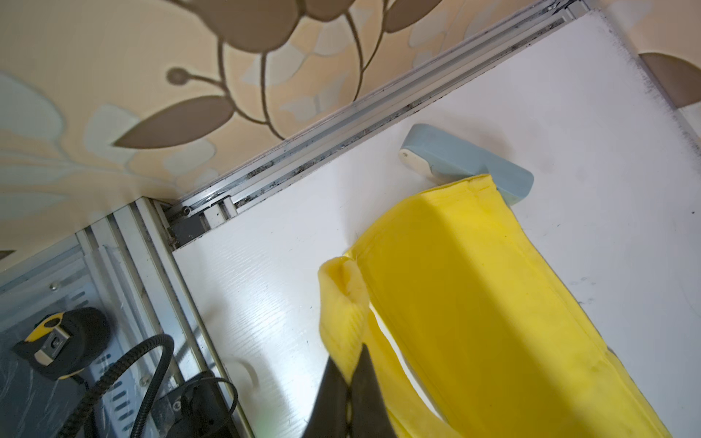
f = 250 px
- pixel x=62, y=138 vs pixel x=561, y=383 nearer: Pixel x=62, y=138
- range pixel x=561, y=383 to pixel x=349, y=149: 37.6 centimetres
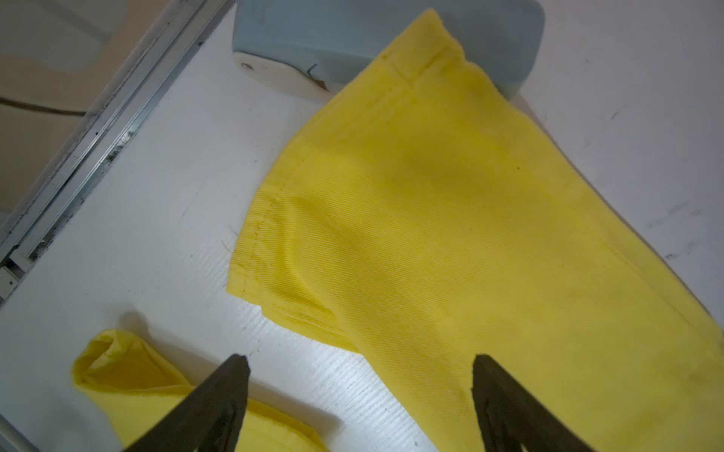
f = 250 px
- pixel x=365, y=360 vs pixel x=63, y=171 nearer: Pixel x=365, y=360
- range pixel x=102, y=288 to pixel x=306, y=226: 16.2 centimetres
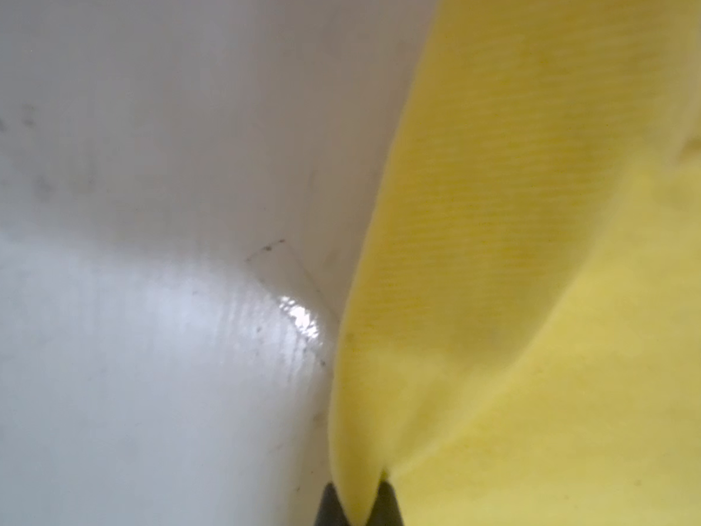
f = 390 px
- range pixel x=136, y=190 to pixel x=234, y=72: 3.4 centimetres
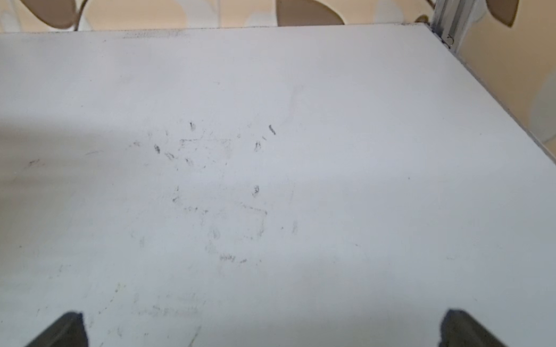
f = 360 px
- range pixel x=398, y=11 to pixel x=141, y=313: 48.2 centimetres
